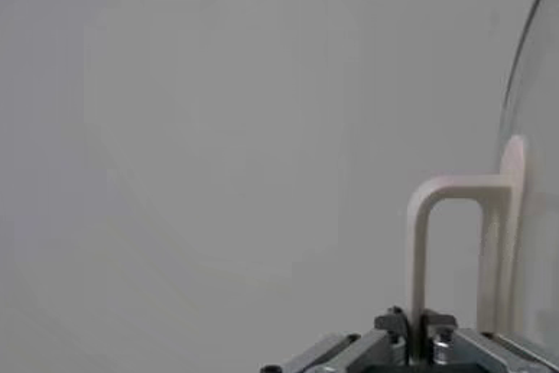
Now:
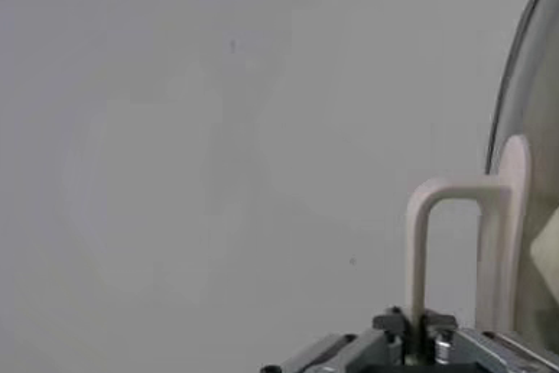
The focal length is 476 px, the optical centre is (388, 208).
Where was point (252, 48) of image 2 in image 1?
out of view
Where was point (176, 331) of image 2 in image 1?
[305, 80]
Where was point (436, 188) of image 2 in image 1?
moved
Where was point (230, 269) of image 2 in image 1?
[368, 16]
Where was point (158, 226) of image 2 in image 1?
out of view
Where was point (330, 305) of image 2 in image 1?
[464, 67]
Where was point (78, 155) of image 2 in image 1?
out of view
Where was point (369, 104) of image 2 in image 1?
out of view
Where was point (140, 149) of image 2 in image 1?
out of view
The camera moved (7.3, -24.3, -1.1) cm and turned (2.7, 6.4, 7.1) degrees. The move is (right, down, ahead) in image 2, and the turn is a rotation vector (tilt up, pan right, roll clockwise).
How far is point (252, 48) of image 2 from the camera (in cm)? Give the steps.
Match in image 1: out of view, so can't triangulate
Depth ≈ 49.8 cm
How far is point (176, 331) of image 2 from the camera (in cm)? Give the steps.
Match in image 1: (305, 80)
Lens distortion: small
With the camera's turn undone = (305, 80) rotated by (-2.7, -6.4, -7.1) degrees = (236, 115)
Disparity in y = 115 - 331 = -216 px
Pixels from centre = 115 - 208 = -93 px
Depth = (focal length × move down - pixels from centre × move ahead) / disparity = (476 × (-24.3) - (-93) × (-1.1)) / (-216) = (-11566.8 - 102.3) / (-216) = -11669.1 / (-216) = 54.0 cm
